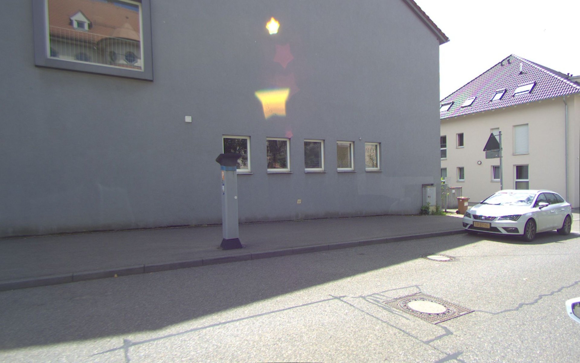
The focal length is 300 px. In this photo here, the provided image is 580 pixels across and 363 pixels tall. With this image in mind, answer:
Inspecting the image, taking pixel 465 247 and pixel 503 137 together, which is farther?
pixel 503 137

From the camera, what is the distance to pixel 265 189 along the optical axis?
418 inches

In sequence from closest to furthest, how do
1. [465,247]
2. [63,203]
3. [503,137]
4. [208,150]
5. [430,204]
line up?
[465,247] → [63,203] → [208,150] → [430,204] → [503,137]

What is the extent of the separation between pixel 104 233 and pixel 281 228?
4.39 metres

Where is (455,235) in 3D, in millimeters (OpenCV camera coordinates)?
(4858, 1461, 8821)

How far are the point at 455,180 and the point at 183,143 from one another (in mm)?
25365

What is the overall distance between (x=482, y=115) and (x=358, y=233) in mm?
22704

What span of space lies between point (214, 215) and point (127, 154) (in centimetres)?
308

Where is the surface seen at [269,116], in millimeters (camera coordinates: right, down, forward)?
(-799, -2289, 10633)

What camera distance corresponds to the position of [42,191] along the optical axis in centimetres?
745

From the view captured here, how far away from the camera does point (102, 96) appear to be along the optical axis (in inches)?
318

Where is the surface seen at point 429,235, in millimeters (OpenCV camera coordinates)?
(4081, 1475, 8846)

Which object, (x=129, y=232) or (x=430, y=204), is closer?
(x=129, y=232)

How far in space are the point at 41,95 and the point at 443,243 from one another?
35.0ft

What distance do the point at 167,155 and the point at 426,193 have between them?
40.3ft

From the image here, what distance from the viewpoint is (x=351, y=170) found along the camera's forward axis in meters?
12.7

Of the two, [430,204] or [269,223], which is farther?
[430,204]

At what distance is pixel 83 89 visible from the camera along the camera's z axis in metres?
7.85

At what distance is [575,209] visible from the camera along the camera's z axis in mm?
17993

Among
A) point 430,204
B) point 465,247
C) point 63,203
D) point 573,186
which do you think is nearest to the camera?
point 465,247

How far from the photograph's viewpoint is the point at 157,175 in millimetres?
8796

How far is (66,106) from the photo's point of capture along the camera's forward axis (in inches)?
302

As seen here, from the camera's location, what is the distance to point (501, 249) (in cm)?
700
